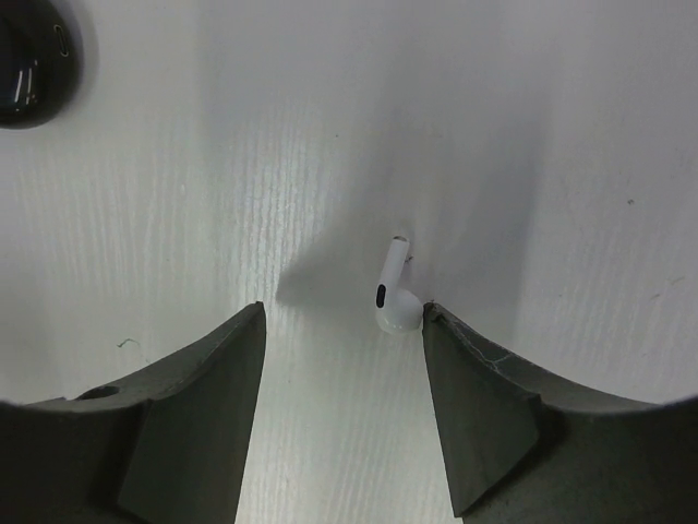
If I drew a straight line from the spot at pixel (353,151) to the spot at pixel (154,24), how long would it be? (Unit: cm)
7.8 cm
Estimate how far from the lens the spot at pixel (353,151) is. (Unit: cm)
13.9 cm
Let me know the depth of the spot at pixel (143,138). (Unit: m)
0.151 m
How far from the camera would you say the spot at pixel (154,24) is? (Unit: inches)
5.5 in
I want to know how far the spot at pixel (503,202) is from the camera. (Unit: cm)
13.6 cm
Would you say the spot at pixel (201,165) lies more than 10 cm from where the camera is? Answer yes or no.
yes
